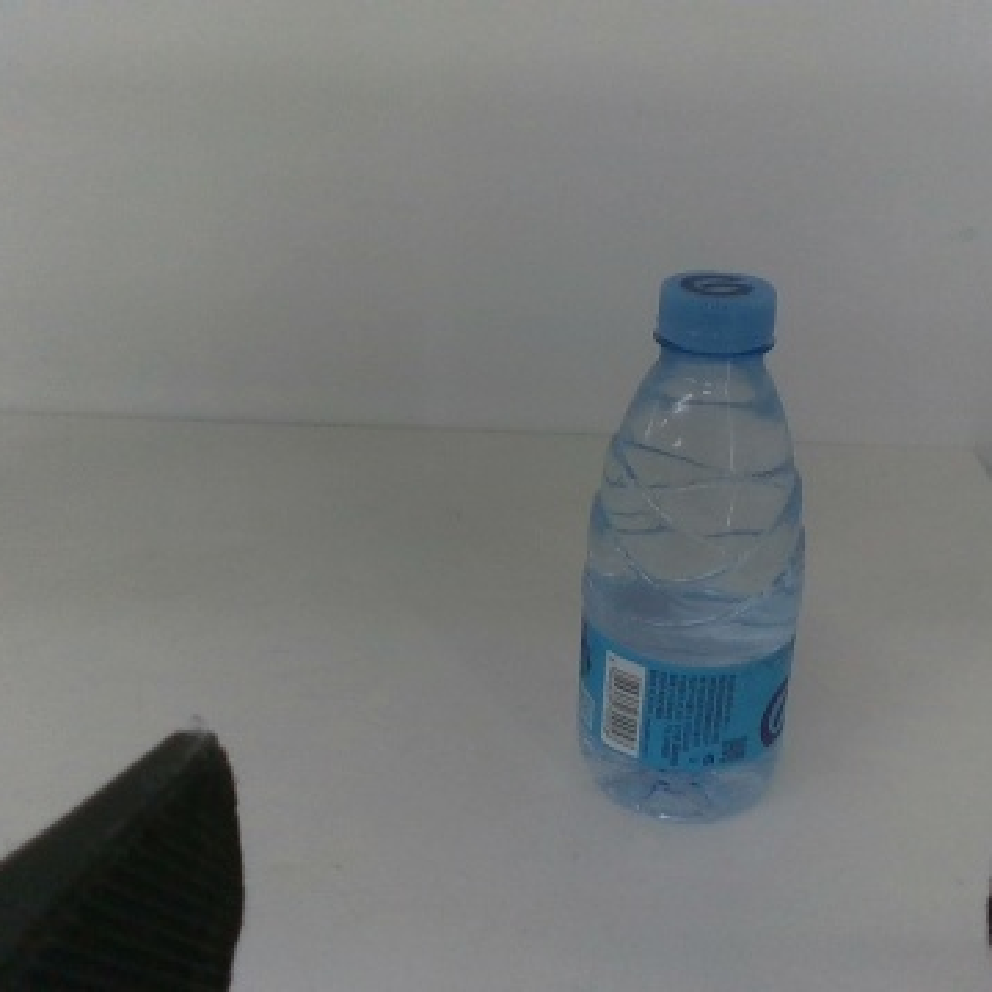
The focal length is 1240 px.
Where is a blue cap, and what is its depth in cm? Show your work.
Location: (715, 304)
Edges: (661, 309), (773, 318)
Apparent size = √((773 - 661)² + (318 - 309)²) = 112 px
True size ≈ 3.0 cm
Distance = focal length × true size / apparent size = 1240 × 3.0 / 112 = 33.2 cm
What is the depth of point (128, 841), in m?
0.093
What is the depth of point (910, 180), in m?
0.575
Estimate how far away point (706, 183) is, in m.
0.579
